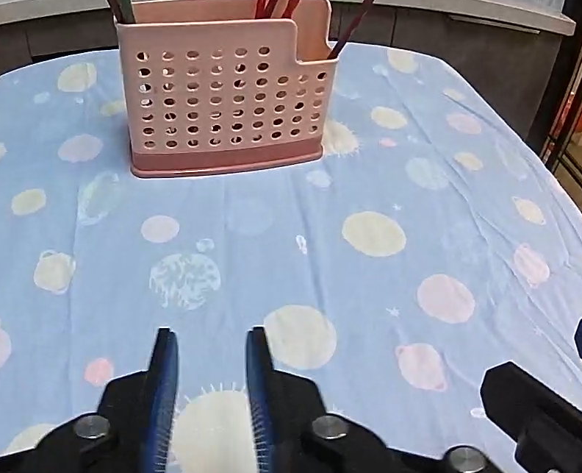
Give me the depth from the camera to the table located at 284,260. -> roughly 0.344 metres
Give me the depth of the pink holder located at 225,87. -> roughly 0.349 metres
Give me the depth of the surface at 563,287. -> roughly 0.365 metres
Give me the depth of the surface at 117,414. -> roughly 0.081 metres
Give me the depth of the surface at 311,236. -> roughly 0.366 metres
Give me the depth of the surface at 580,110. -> roughly 1.003 metres
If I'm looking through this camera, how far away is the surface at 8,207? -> roughly 0.341 metres
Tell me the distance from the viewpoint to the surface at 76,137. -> roughly 0.418 metres
